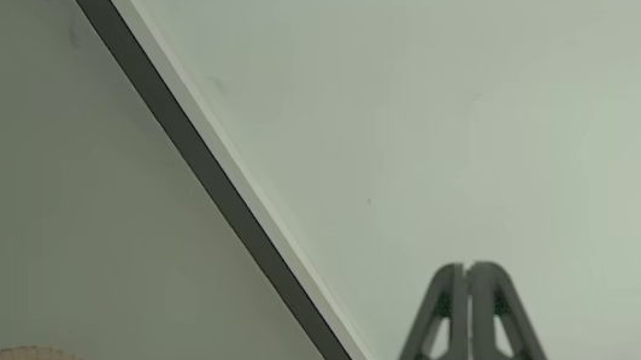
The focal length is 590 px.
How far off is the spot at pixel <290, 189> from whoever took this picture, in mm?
781
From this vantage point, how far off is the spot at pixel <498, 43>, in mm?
618
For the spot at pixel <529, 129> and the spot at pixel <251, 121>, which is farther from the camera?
spot at pixel <251, 121>
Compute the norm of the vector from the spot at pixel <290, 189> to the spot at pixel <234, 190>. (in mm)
74
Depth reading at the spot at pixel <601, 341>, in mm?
735
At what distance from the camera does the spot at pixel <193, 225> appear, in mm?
779
